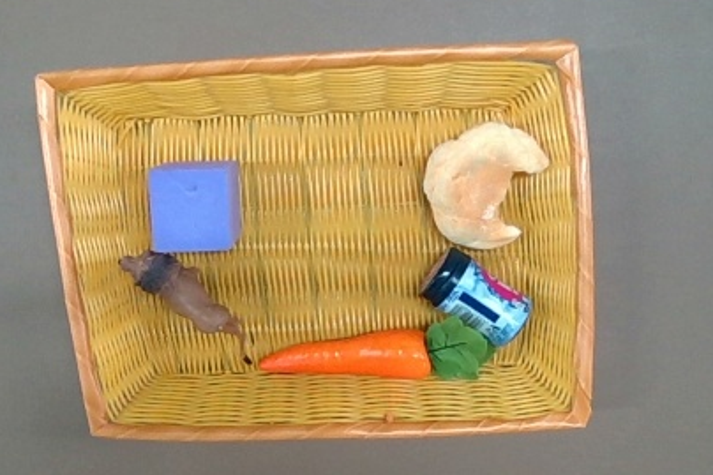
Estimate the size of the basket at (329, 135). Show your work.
Actual span ≈ 38.9 cm
Opposite edges: (60, 261), (590, 233)
Apparent span = √((590 − 60)² + (261 − 233)²) = 531 px
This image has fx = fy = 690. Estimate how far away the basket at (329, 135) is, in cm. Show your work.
Depth = focal length × actual span / apparent span = 690 × 38.9 / 531 = 50.5 cm
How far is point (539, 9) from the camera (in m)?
0.53
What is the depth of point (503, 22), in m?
0.53
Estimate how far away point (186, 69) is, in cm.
48.2
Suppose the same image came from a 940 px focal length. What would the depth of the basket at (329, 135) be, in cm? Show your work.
Depth = focal length × actual span / apparent span = 940 × 38.9 / 531 = 68.9 cm
